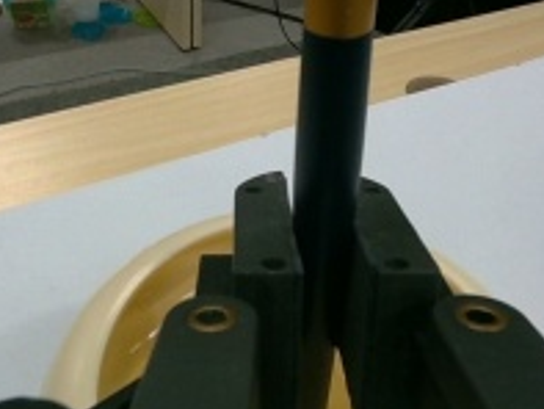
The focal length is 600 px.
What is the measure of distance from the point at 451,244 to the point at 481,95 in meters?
0.141

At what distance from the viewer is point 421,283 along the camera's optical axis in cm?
7.8

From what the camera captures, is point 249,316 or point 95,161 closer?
point 249,316

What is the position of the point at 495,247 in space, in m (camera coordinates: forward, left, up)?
(0.282, -0.104, -0.020)

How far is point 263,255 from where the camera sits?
82 millimetres

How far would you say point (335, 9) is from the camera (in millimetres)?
73

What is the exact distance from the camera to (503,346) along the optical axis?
67mm

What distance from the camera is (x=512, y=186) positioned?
316mm

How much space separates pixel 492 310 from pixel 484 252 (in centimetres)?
21.7

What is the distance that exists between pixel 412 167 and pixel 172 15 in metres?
1.554

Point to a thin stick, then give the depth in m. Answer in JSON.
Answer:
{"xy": [335, 128], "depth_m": 0.082}

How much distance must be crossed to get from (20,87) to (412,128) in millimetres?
1445

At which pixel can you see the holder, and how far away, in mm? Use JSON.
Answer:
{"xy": [131, 330], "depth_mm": 124}

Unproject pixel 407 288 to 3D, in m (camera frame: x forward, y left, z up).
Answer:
(0.078, -0.017, -0.011)

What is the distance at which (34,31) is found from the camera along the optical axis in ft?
5.826

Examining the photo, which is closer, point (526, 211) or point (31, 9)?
point (526, 211)

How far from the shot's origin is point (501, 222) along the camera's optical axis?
0.969 feet

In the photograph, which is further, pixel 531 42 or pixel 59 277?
pixel 531 42

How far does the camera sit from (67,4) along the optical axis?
1.853m
